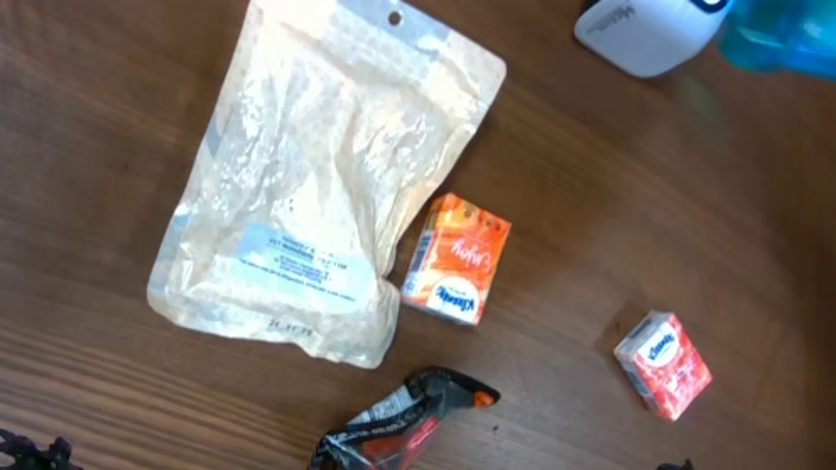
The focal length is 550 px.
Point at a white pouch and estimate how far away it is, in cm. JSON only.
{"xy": [313, 183], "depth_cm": 31.4}
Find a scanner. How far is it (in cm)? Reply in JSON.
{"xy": [649, 27], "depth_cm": 38.4}
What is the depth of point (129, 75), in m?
0.302
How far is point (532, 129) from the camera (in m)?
0.405
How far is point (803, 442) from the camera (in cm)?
54.7
